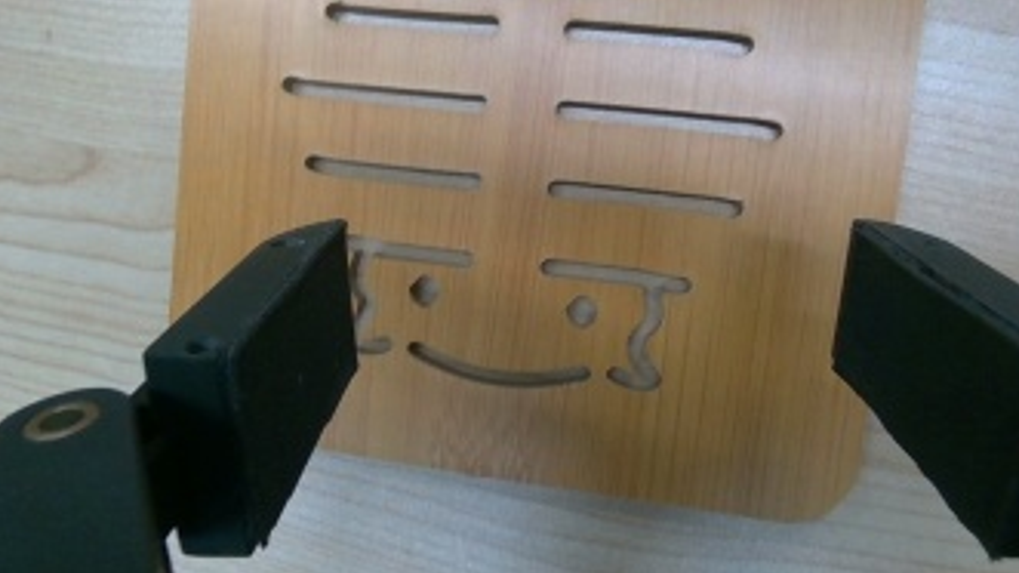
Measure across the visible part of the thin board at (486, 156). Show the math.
Actual size ≈ 14.2 cm
Endpoints: (186, 134), (895, 187)
Size in pixels = sqrt((895 - 186)^2 + (187 - 134)^2) = 711 px
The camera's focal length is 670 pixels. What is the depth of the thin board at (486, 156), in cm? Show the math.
Depth = focal length * actual size / size in pixels = 670 * 14.2 / 711 = 13.4 cm
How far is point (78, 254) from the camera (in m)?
0.146
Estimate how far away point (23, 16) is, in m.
0.144
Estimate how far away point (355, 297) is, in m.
0.137
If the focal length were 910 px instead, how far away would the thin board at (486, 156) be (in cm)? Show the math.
Depth = focal length * actual size / size in pixels = 910 * 14.2 / 711 = 18.2 cm
